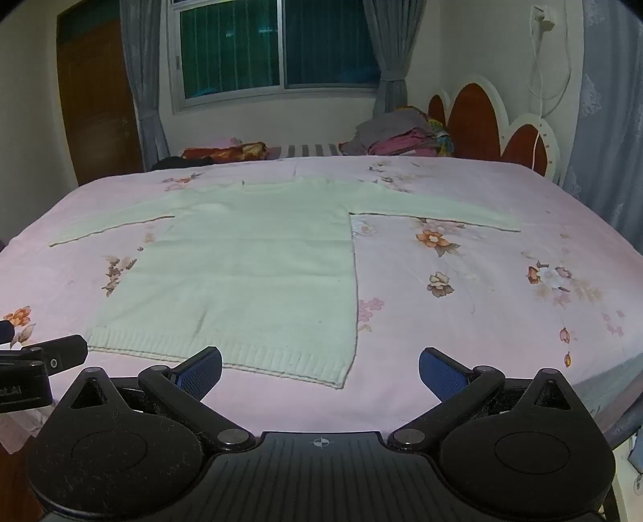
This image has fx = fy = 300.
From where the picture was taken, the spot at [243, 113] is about 6 feet away.
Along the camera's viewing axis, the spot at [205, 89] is 6 feet out.
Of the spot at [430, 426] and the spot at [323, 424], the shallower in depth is the spot at [430, 426].
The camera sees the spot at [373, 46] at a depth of 5 feet.
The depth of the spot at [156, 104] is 6 feet.
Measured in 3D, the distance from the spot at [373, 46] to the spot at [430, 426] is 8 feet.
